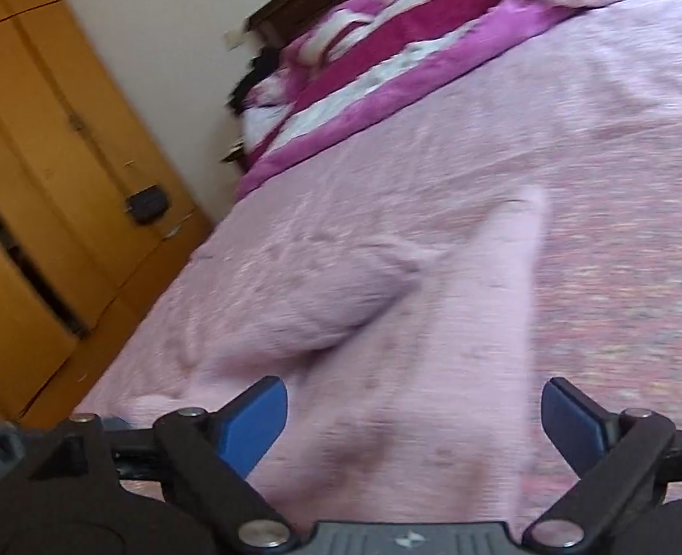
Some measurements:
- Note to self: check how much farther the wooden wardrobe near (x=16, y=186) is from the camera than the surface at (x=537, y=286).
(A) 342 centimetres
(B) 73 centimetres
(C) 158 centimetres
(D) 34 centimetres
- C
- In this image, is the surface at (x=540, y=278) over 15 centimetres away from the camera?
(A) Yes
(B) No
- A
- Is it the surface at (x=511, y=292) or the surface at (x=341, y=96) that's farther from the camera?
(A) the surface at (x=511, y=292)
(B) the surface at (x=341, y=96)
- B
